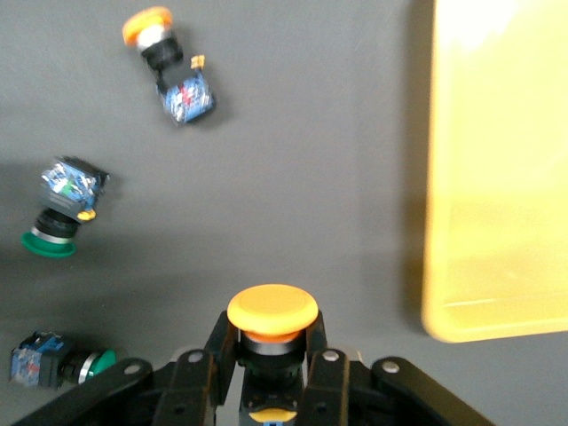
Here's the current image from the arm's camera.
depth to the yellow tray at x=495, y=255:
338 mm
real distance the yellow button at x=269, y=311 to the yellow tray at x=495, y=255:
290 mm
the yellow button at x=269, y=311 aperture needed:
37 mm
